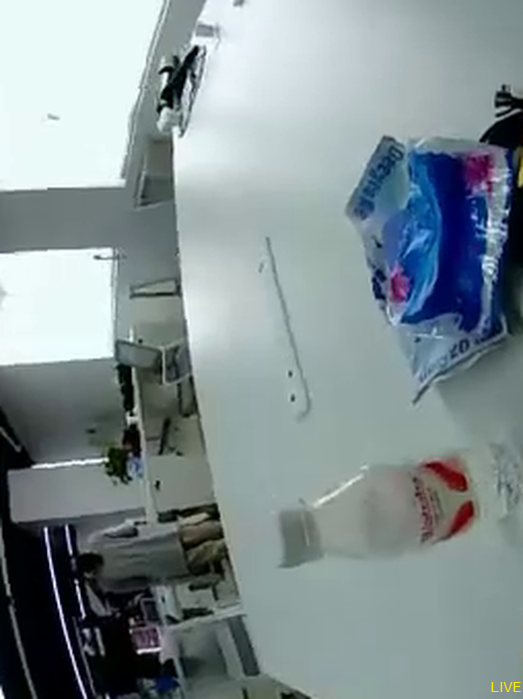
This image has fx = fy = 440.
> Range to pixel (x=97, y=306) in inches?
161.5 in
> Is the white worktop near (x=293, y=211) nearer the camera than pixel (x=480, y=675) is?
No
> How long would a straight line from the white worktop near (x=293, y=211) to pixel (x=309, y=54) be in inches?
10.1 in
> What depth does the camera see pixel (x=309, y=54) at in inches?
21.3 in
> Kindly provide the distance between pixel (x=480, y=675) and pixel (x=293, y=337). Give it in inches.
18.3 in
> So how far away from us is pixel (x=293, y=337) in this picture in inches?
23.2 in
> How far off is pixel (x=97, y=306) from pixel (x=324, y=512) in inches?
168.1 in
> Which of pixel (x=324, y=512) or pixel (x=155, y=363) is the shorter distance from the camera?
Pixel (x=324, y=512)
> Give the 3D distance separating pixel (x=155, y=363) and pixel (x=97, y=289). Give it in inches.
42.9 in
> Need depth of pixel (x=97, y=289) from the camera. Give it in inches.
153.6 in
